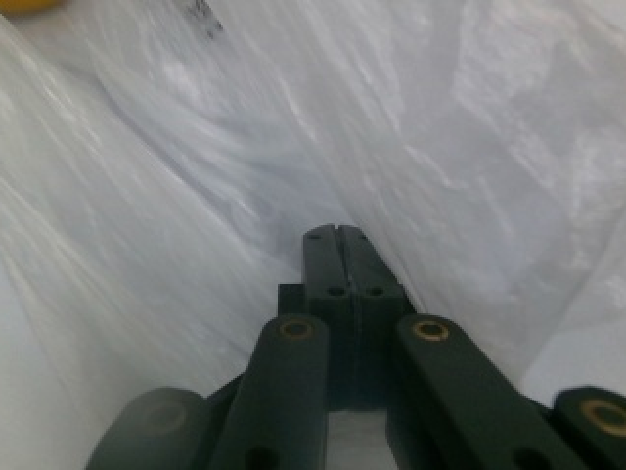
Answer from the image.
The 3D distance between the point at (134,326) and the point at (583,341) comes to 4.7 in.
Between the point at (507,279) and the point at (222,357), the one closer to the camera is the point at (222,357).
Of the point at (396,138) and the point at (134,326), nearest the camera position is the point at (134,326).
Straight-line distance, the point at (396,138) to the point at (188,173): 2.4 in.
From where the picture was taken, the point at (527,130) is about 5.3 in away.
